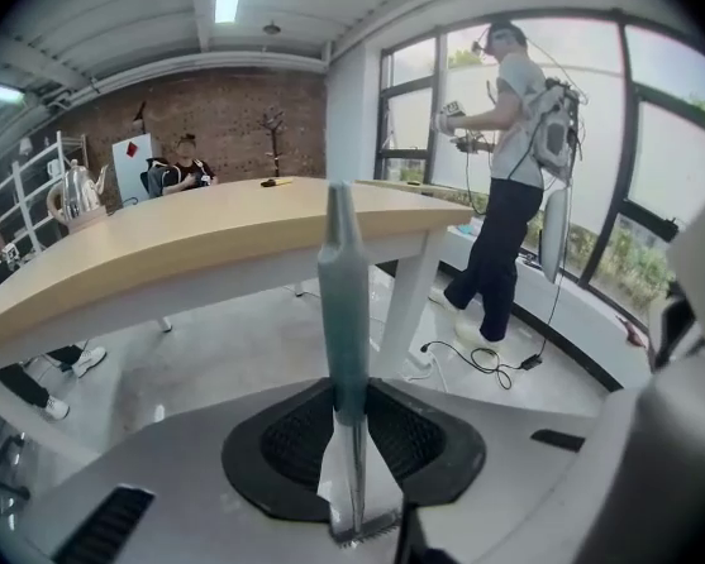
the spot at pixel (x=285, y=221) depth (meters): 0.13
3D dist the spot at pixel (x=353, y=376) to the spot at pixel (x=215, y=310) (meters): 1.22
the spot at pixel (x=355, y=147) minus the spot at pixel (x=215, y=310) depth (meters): 1.32
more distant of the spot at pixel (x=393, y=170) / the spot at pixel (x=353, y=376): spot at pixel (x=393, y=170)
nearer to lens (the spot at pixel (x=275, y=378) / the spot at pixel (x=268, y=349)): spot at pixel (x=275, y=378)
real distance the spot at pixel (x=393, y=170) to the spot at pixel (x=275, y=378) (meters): 2.59
